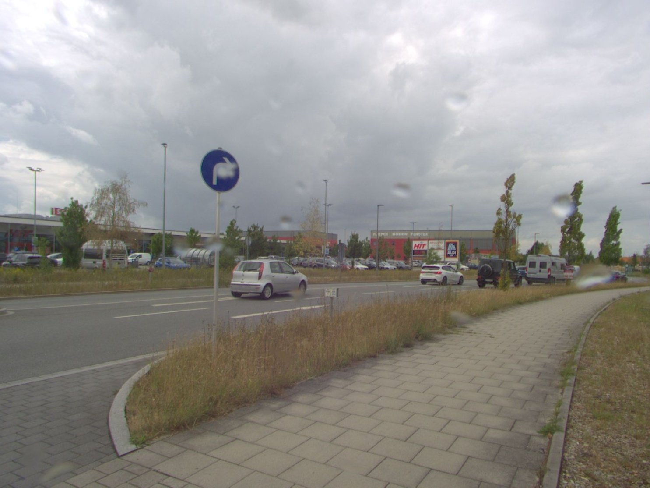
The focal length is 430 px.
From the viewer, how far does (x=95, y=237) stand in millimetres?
24982

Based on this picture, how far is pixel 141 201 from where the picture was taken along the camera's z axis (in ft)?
89.8

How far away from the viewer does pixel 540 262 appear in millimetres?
35136

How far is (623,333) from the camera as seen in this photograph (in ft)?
30.6

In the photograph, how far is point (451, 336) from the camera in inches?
343

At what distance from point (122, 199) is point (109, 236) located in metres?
2.35

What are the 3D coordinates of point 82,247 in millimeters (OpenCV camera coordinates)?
(-16871, 265, 30144)

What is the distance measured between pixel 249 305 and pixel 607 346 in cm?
1007

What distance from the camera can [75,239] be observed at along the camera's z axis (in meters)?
29.3

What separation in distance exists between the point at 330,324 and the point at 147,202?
21.5m

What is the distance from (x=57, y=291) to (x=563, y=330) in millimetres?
17258

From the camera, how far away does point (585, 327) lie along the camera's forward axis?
10.1m

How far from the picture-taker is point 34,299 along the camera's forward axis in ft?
48.7

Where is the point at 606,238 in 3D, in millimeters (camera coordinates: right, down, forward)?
(24492, -465, 37095)

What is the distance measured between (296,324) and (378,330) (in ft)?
6.82

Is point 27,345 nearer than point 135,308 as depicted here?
Yes

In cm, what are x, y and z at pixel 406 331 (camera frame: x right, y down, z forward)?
(152, 157, 795)

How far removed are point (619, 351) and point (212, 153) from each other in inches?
289

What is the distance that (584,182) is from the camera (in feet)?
95.9

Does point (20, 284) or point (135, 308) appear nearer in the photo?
point (135, 308)

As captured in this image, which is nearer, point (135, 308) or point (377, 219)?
point (135, 308)

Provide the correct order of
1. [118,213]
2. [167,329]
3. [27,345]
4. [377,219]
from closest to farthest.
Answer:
[27,345] < [167,329] < [118,213] < [377,219]

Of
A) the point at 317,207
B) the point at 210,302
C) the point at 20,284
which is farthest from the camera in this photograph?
the point at 317,207
